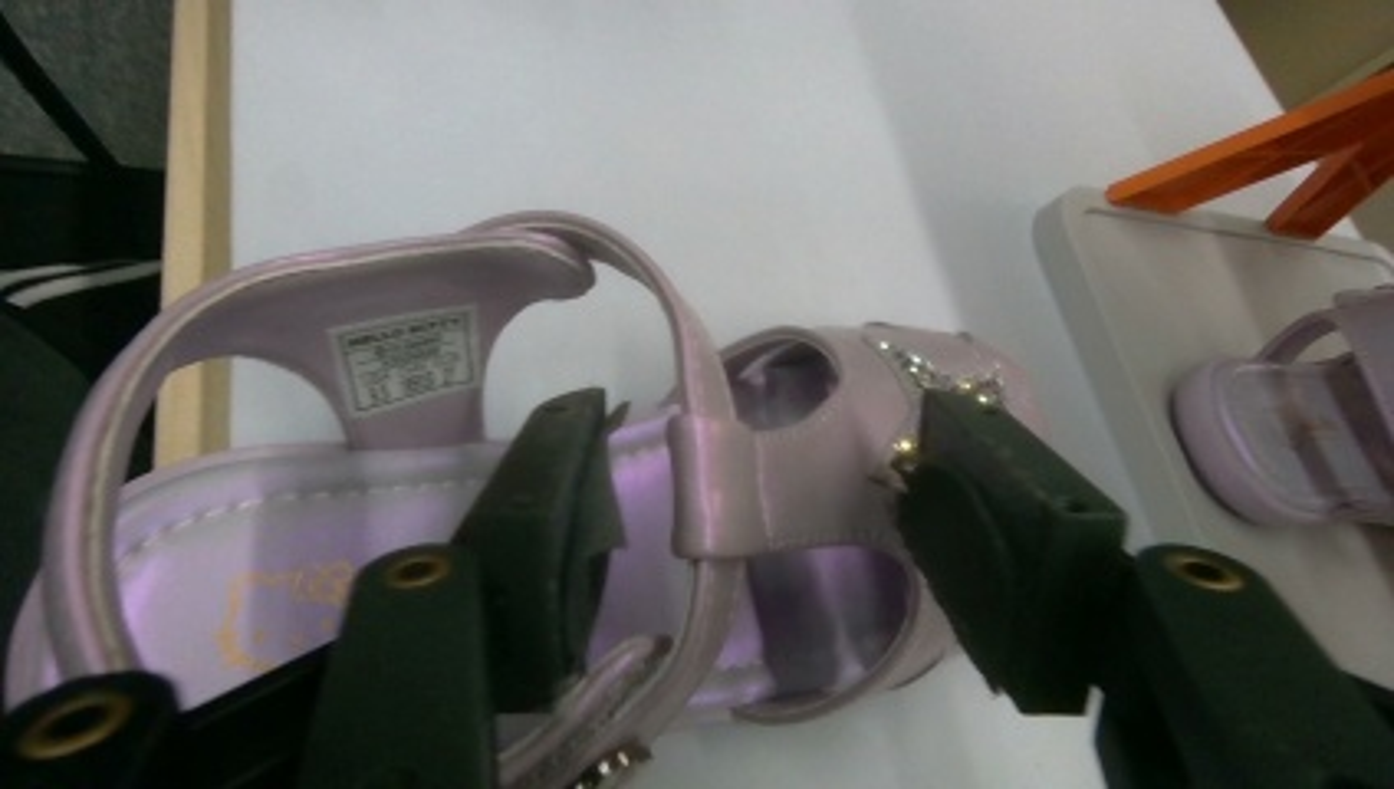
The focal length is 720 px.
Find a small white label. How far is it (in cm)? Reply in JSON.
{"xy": [409, 353], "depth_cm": 9.9}
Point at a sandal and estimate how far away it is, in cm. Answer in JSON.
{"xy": [1283, 419], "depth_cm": 21.3}
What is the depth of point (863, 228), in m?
0.211
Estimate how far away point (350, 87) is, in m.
0.158
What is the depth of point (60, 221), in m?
0.297
